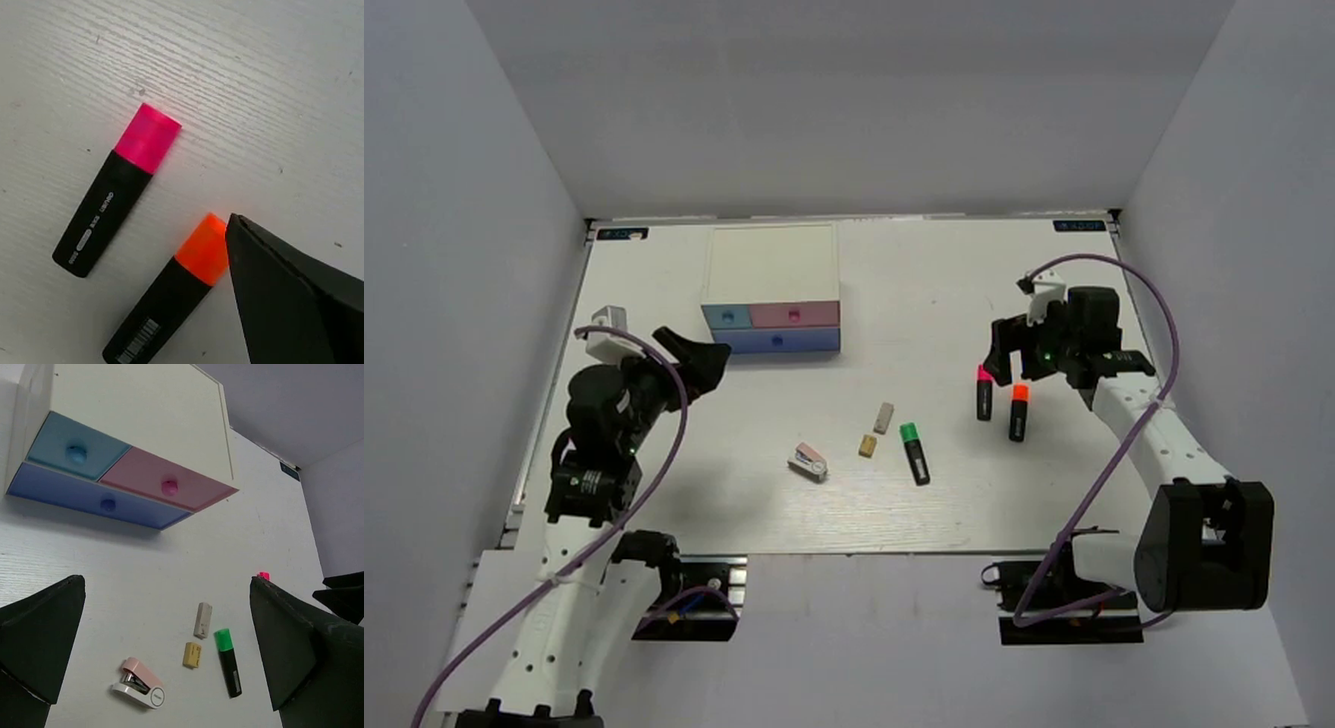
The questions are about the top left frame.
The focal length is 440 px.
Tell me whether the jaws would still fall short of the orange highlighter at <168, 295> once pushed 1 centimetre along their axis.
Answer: Yes
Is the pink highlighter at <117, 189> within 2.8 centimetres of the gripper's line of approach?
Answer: No
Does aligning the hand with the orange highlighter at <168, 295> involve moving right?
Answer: Yes
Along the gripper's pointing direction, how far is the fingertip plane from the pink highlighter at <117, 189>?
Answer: Approximately 68 millimetres.
